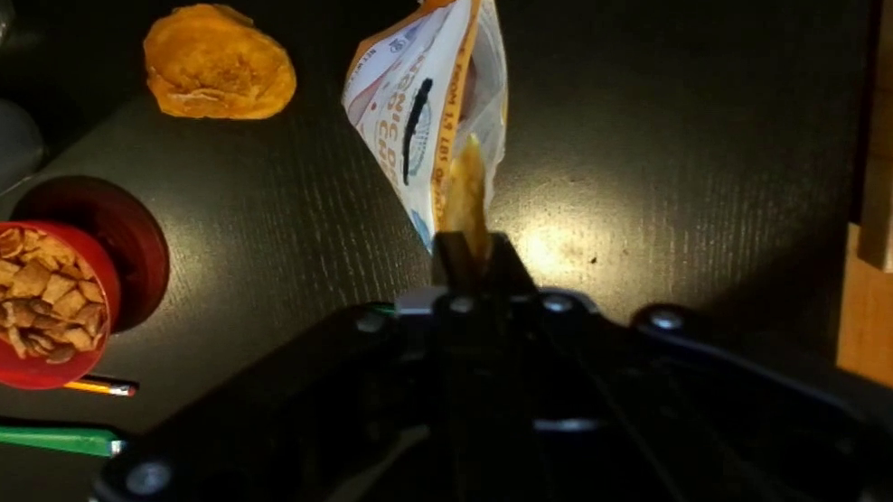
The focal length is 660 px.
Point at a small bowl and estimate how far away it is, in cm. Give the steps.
Pixel: (23, 373)
Edges: (28, 221), (28, 389)
Size in pixels = 389 - 221 = 168 px
Physical size ≈ 11.7 cm
Depth = focal length · physical size / size in pixels = 660 · 11.7 / 168 = 46.0 cm
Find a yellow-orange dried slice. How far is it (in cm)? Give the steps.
Pixel: (220, 70)
Edges: (145, 61), (289, 61)
Size in pixels = 289 - 145 = 144 px
Physical size ≈ 9.5 cm
Depth = focal length · physical size / size in pixels = 660 · 9.5 / 144 = 43.5 cm
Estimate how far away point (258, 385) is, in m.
0.103
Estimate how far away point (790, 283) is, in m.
0.427
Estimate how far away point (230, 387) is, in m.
0.102
